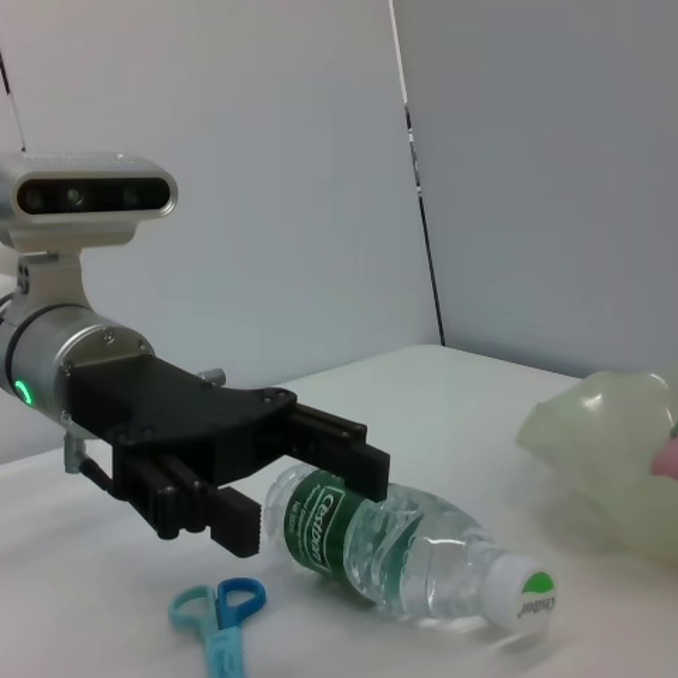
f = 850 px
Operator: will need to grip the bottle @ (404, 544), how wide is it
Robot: 6 centimetres.
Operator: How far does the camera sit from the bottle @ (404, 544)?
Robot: 41 centimetres.
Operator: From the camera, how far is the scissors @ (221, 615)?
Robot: 46 centimetres.
